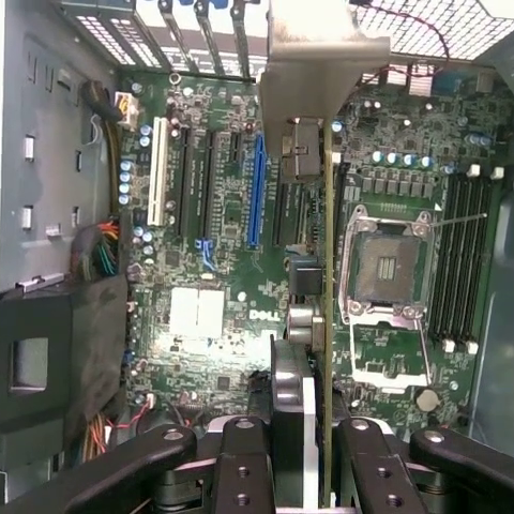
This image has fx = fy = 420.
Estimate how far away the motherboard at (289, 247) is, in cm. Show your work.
True span ≈ 30.1 cm
Edges: (133, 240), (488, 256)
Apparent span = √((488 − 133)² + (256 − 240)²) = 355 px
Depth = focal length × true span ÷ apparent span = 420 × 30.1 ÷ 355 = 35.6 cm
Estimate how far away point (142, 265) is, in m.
0.357
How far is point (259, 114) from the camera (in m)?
0.347
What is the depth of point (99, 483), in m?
0.079
